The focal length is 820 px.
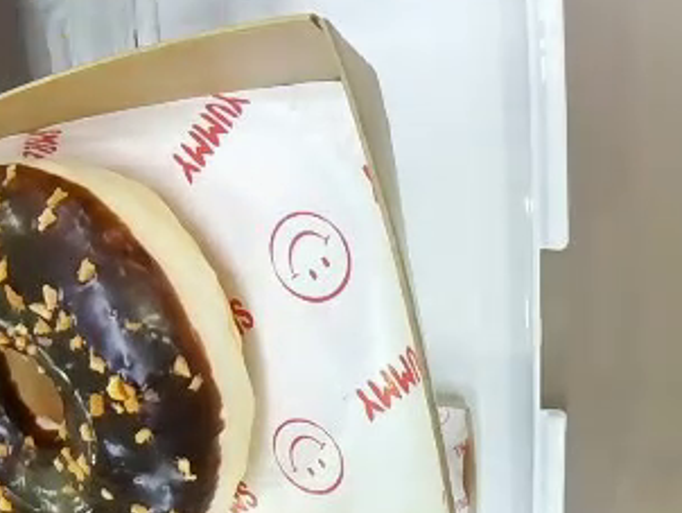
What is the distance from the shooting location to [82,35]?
484 mm

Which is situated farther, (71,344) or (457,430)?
(457,430)

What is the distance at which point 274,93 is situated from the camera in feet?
0.464

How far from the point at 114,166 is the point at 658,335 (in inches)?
14.95

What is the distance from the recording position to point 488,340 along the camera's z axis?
18.78 inches

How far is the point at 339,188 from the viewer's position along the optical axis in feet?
0.463

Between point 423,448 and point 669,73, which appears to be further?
point 669,73

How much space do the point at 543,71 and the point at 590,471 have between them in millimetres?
250

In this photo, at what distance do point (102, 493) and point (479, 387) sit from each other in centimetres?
36.2

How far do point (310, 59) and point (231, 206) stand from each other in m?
0.032

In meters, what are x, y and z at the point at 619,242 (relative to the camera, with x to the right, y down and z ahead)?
(0.156, -0.010, 0.445)

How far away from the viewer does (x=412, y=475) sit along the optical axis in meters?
0.148

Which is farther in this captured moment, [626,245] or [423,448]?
[626,245]

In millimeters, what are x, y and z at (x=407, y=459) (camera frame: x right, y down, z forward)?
(12, 37, 147)

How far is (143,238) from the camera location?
14.1 cm

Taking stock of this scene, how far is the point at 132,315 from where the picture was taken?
0.138 meters

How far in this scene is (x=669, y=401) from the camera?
0.461 m
